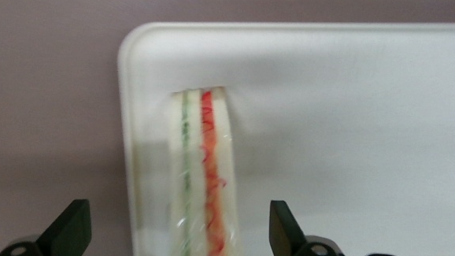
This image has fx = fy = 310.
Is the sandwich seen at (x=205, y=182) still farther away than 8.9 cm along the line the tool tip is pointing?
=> no
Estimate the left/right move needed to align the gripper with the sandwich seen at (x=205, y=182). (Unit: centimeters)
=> right: 1.2
